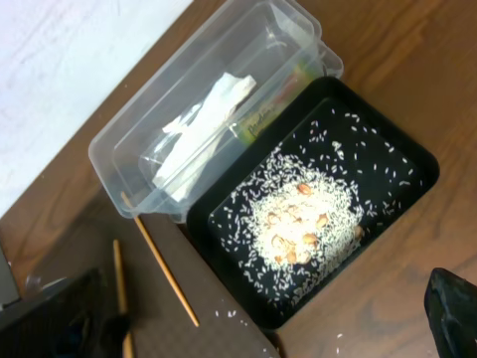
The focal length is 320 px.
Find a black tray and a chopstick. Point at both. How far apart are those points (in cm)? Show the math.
Black tray: at (390, 152), depth ≈ 38.7 cm
Chopstick: at (171, 281), depth ≈ 45.6 cm
Difference in the image plane ≈ 33.4 cm
Depth difference = 45.6 − 38.7 = 6.9 cm
Straight-line distance = √(difference in the image plane² + depth difference²) = √(33.4² + 6.9²) = 34.1 cm
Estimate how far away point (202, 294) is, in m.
0.439
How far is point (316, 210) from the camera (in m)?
0.403
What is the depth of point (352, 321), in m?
0.367
